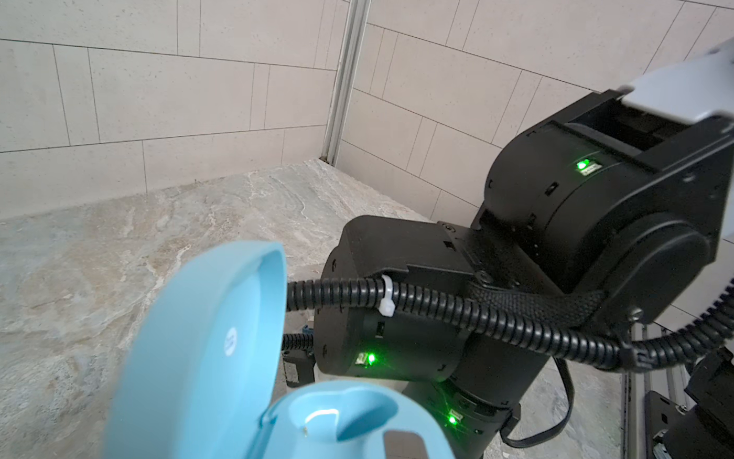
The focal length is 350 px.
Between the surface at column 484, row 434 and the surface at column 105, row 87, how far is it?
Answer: 60.4cm
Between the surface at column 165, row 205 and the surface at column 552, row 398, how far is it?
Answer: 60.4cm
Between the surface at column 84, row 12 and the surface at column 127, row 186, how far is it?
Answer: 23.6cm
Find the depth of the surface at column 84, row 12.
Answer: 43.6cm
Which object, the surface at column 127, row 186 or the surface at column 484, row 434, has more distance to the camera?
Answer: the surface at column 127, row 186
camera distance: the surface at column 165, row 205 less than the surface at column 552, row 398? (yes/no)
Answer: no
